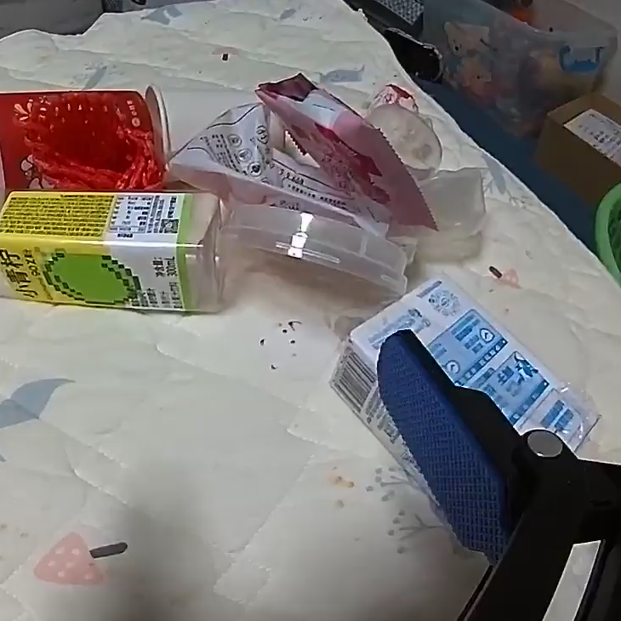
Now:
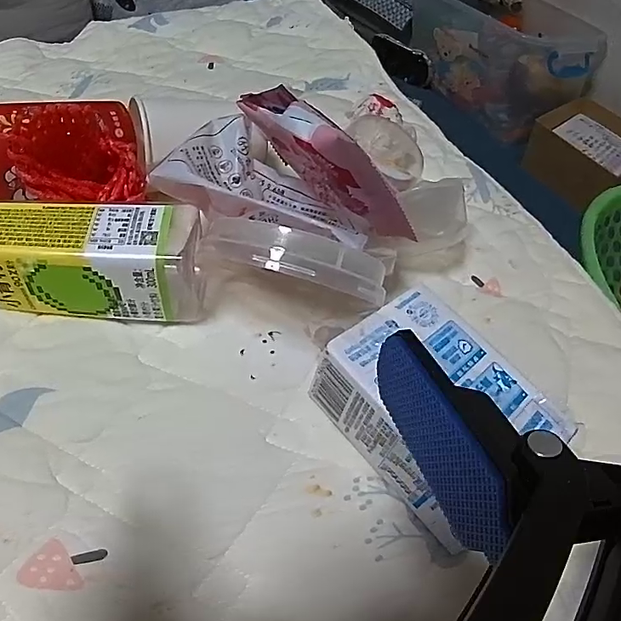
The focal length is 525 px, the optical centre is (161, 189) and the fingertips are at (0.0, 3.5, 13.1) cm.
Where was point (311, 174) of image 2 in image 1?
[332, 162]
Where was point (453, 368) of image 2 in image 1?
[476, 357]
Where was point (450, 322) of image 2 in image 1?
[472, 311]
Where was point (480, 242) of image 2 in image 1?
[497, 233]
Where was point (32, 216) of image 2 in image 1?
[50, 205]
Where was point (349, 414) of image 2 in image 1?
[371, 404]
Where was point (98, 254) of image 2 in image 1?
[118, 242]
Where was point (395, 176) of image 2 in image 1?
[413, 165]
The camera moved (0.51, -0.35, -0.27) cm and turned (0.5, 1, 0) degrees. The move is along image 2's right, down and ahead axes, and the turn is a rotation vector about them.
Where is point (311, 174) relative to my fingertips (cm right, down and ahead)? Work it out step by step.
In image 1: (332, 162)
Lens distortion: too large to triangulate
Estimated depth ≈ 23.5 cm
Right of the camera ≈ 7.0 cm
Down from the camera ≈ -0.7 cm
From the fingertips = (right, down, depth) − fingertips = (7.0, -0.7, 23.5) − (0.0, 3.5, 13.1) = (7.0, -4.2, 10.4) cm
Between the fingers? no
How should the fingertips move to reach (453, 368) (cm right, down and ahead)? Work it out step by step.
In image 1: (476, 357)
Lens distortion: too large to triangulate
Estimated depth ≈ 18.2 cm
Right of the camera ≈ 12.0 cm
Down from the camera ≈ 7.4 cm
From the fingertips = (right, down, depth) − fingertips = (12.0, 7.4, 18.2) − (0.0, 3.5, 13.1) = (12.0, 3.9, 5.1) cm
Between the fingers? no
